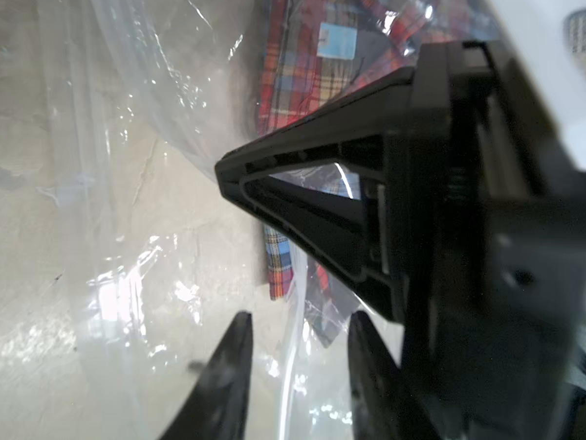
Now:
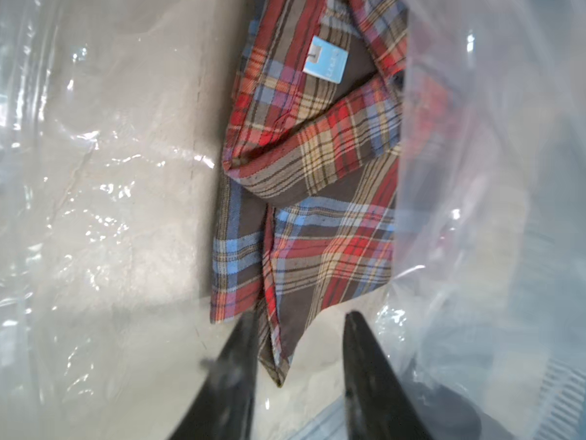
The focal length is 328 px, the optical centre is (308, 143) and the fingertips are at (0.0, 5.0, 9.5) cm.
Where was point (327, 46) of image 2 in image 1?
[335, 28]
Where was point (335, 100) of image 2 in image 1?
[353, 77]
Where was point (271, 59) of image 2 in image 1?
[284, 50]
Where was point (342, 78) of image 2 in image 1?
[356, 54]
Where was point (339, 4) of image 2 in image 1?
out of view
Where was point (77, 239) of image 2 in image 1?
[153, 230]
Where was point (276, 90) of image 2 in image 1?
[294, 76]
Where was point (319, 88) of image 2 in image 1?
[335, 68]
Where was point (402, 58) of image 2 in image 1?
[411, 23]
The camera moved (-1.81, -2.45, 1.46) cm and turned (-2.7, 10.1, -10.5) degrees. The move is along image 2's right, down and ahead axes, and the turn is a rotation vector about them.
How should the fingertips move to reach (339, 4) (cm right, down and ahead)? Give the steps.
Match in image 1: out of view, so can't triangulate
Estimated depth ≈ 20.5 cm
Right of the camera ≈ 1.9 cm
Down from the camera ≈ -8.1 cm
From the fingertips = (right, down, depth) − fingertips = (1.9, -8.1, 20.5) − (0.0, 5.0, 9.5) = (1.9, -13.1, 11.0) cm
Would the fingertips close on that exact spot? no
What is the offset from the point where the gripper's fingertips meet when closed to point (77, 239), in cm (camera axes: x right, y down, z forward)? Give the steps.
Match in image 1: (153, 230)
Lens distortion: small
Corrected for the turn = (153, 230) rotated by (2.7, -10.1, 10.5) degrees = (63, 184)
Disparity in y = 184 − 239 = -55 px
Pixels from centre = 184 − 143 = 41 px
Depth = (focal length × move down − pixels from centre × move ahead) / disparity = (328 × (-2.45) − 41 × 1.46) / (-55) = (-803.6 − 59.86) / (-55) = -863.46 / (-55) = 15.7 cm
Right of the camera ≈ -11.1 cm
Down from the camera ≈ 4.3 cm
From the fingertips = (right, down, depth) − fingertips = (-11.1, 4.3, 15.7) − (0.0, 5.0, 9.5) = (-11.1, -0.7, 6.2) cm
Would the fingertips close on that exact spot? no
